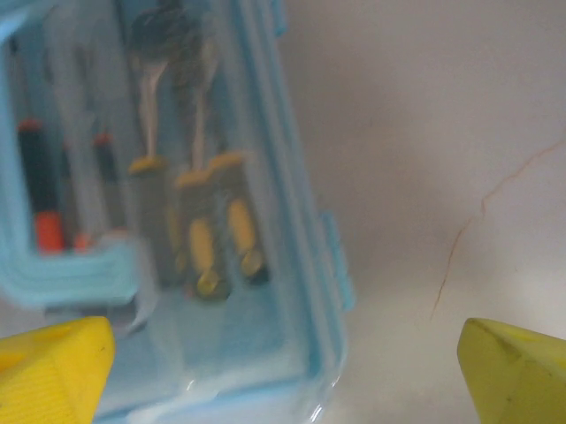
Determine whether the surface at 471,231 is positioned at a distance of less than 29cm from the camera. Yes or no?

yes

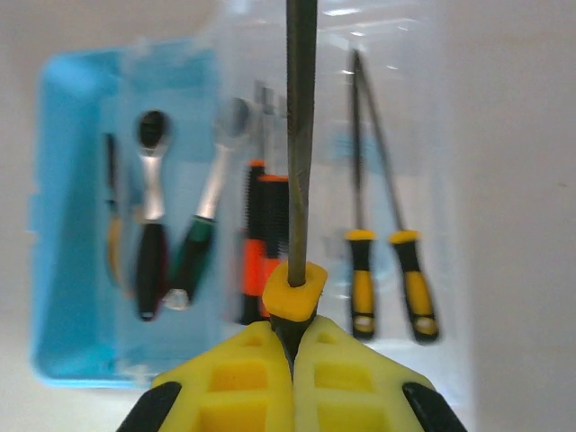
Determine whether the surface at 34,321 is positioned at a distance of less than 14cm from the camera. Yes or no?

no

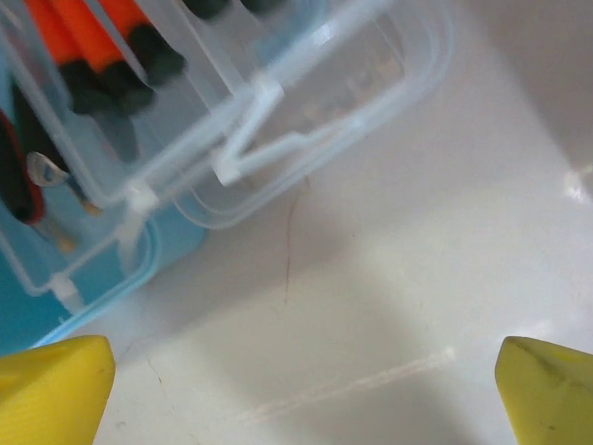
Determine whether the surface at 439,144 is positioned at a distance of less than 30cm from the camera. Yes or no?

yes

